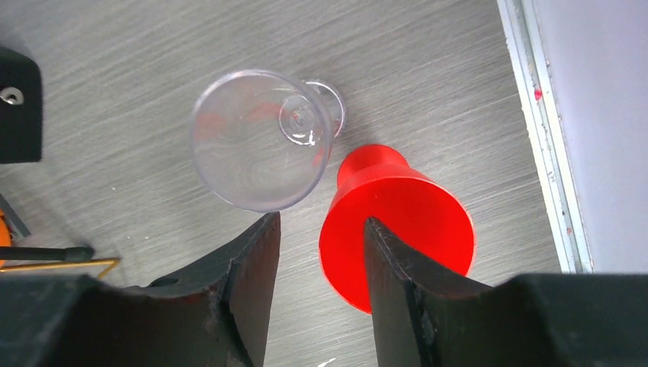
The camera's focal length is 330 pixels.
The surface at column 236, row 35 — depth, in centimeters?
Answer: 31.2 cm
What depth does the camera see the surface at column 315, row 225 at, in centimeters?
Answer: 35.4 cm
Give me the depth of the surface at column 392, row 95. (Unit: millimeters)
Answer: 317 mm
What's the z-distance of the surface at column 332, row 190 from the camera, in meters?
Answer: 0.344 m
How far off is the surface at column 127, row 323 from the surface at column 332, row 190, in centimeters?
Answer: 30.4 cm
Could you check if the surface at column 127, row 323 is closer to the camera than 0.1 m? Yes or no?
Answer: Yes
